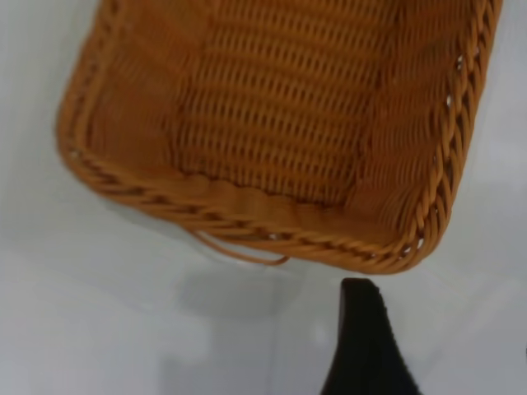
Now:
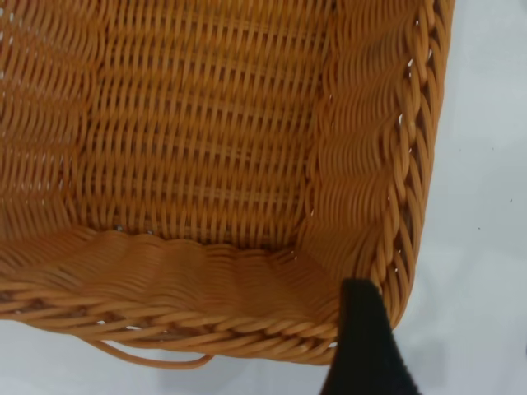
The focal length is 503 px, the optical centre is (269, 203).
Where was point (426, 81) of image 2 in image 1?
[472, 71]
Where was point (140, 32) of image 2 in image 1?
[238, 22]
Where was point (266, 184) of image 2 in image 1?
[326, 153]
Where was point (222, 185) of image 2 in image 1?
[290, 149]
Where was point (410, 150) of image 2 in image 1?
[455, 121]
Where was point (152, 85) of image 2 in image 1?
[243, 64]
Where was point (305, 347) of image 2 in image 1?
[360, 258]
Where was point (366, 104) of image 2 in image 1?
[420, 90]
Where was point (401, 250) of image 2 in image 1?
[442, 195]
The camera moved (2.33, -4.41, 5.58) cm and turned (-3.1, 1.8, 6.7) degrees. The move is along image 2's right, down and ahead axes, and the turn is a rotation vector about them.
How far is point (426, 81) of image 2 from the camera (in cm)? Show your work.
Same point in image 1: (472, 71)
Lens distortion: small
Corrected for the turn = (472, 71) rotated by (3.1, -1.8, -6.7) degrees = (439, 21)
Shift in y = 21 − 81 = -60 px
Pixels from centre = 21 − 203 = -182 px
Depth = (focal length × move down − pixels from centre × move ahead) / shift = (503 × (-4.41) − (-182) × 5.58) / (-60) = (-2218.23 − (-1015.56)) / (-60) = -1202.67 / (-60) = 20.0 cm
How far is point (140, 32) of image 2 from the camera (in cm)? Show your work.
Same point in image 1: (238, 22)
Lens distortion: small
Corrected for the turn = (238, 22) rotated by (3.1, -1.8, -6.7) degrees = (198, -4)
Shift in x = 198 − 140 = 58 px
Pixels from centre = 198 − 269 = -71 px
Depth = (focal length × move right − pixels from centre × move ahead) / shift = (503 × 2.33 − (-71) × 5.58) / 58 = (1171.99 − (-396.18)) / 58 = 1568.17 / 58 = 27.0 cm
